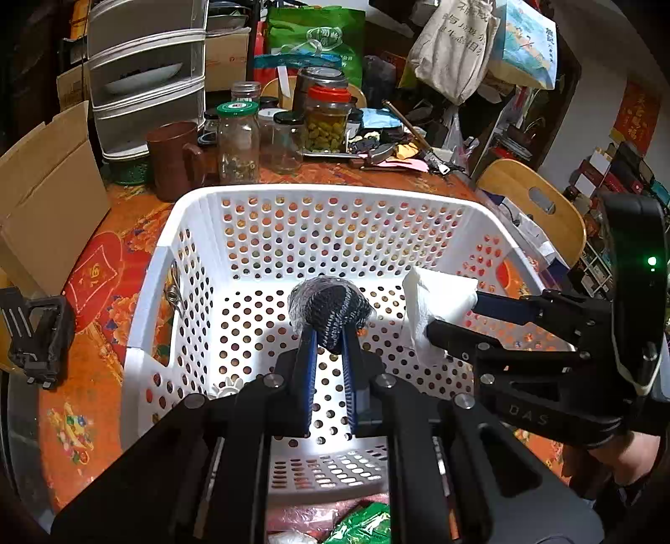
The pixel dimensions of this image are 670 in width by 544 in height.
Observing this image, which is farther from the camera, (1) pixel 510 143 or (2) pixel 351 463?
(1) pixel 510 143

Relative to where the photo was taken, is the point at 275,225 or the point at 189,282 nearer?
the point at 189,282

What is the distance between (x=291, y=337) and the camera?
23.7 centimetres

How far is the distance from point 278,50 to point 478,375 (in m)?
1.01

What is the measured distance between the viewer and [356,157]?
49.5 centimetres

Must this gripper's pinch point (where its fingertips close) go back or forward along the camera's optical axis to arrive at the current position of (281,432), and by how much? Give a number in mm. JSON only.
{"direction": "back", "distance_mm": 71}

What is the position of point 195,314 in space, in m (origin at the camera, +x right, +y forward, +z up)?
(-0.109, 0.189, -0.042)

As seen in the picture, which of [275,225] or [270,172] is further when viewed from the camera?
[270,172]

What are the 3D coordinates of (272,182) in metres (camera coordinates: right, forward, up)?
(-0.097, 0.431, 0.143)

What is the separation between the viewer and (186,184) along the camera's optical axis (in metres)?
0.35

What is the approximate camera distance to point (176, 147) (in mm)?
297

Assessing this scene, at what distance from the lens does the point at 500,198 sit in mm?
625

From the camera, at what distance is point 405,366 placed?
231 millimetres

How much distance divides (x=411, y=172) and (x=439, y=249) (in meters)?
0.33

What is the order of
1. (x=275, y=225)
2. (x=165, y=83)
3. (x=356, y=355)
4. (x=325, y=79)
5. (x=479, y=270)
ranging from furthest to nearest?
(x=325, y=79) → (x=165, y=83) → (x=479, y=270) → (x=275, y=225) → (x=356, y=355)

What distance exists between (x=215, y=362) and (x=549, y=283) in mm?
578

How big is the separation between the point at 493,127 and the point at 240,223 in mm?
2285

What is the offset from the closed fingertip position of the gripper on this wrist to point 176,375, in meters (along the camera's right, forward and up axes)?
(-0.095, 0.000, -0.036)

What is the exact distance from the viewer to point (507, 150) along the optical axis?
1551 mm

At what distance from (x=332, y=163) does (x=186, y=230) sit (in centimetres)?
39.2

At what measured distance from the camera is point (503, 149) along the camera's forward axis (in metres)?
1.59

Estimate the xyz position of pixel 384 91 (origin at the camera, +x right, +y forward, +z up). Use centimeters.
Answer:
(24.3, 91.5, 74.4)

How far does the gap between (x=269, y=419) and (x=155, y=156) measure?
394 mm

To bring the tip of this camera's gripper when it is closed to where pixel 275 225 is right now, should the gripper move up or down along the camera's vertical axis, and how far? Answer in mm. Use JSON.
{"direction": "up", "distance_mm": 69}

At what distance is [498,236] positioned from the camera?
0.22 metres

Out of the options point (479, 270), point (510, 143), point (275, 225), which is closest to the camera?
point (275, 225)

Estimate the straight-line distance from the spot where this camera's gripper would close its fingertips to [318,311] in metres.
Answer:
0.02
